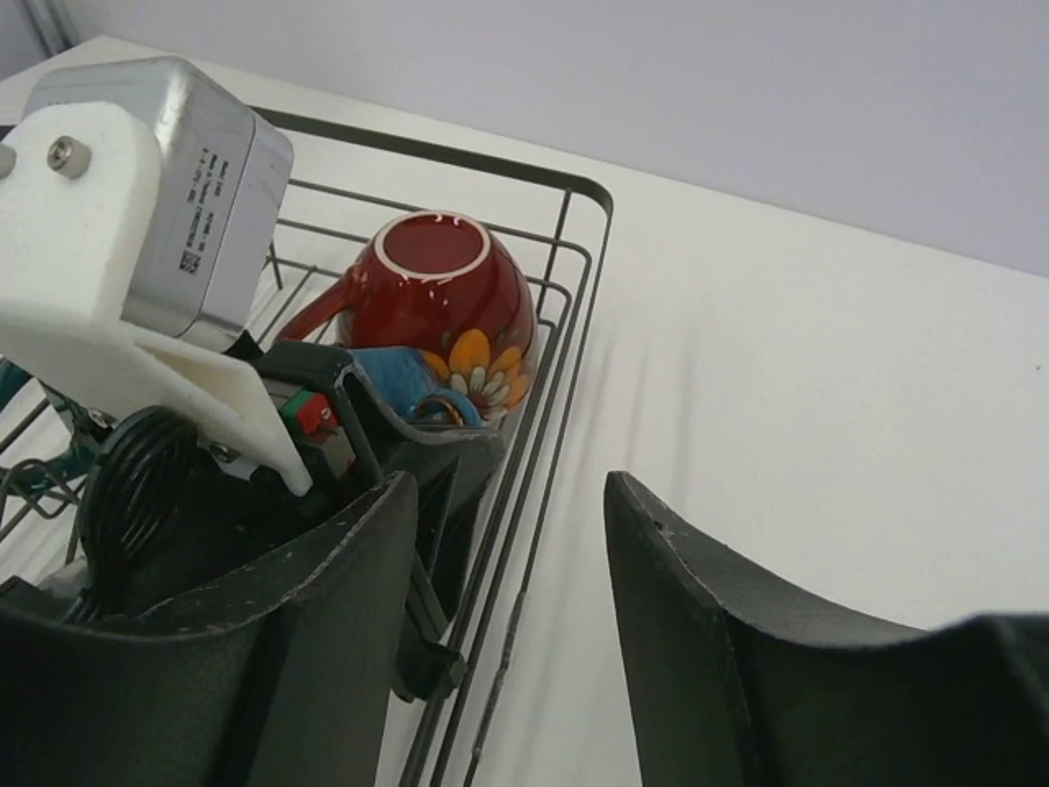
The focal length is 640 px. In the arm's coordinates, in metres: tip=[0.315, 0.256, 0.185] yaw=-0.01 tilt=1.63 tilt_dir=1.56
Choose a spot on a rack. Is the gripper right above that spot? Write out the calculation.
Rack: pixel (330, 220)
Where the gripper would land: (482, 719)
Offset right in the picture ≈ -0.132 m
Offset up in the picture ≈ 0.351 m
Picture right, in the arm's axes = (cos(yaw), sin(yaw)) = (cos(-0.01), sin(-0.01)) = (1.000, -0.010)
Picture up, in the arm's axes = (-sin(yaw), cos(yaw)) = (0.010, 1.000)
Move = offset right × picture right + offset up × picture up = -0.132 × (1.000, -0.010) + 0.351 × (0.010, 1.000) = (-0.128, 0.352) m
Target = tip + move = (0.315, 0.256) + (-0.128, 0.352) = (0.187, 0.608) m
Length of the move = √((-0.128)² + 0.352²) = 0.375 m
Lined up (within 0.02 m)? 0.375 ≥ 0.02, so no
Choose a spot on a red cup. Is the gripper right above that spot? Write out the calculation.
Red cup: pixel (435, 286)
Where the gripper would land: (482, 719)
Offset right in the picture ≈ -0.032 m
Offset up in the picture ≈ 0.152 m
Picture right, in the arm's axes = (cos(yaw), sin(yaw)) = (cos(-0.01), sin(-0.01)) = (1.000, -0.010)
Picture up, in the arm's axes = (-sin(yaw), cos(yaw)) = (0.010, 1.000)
Move = offset right × picture right + offset up × picture up = -0.032 × (1.000, -0.010) + 0.152 × (0.010, 1.000) = (-0.030, 0.152) m
Target = tip + move = (0.315, 0.256) + (-0.030, 0.152) = (0.285, 0.408) m
Length of the move = √((-0.030)² + 0.152²) = 0.155 m
Lined up (within 0.02 m)? 0.155 ≥ 0.02, so no
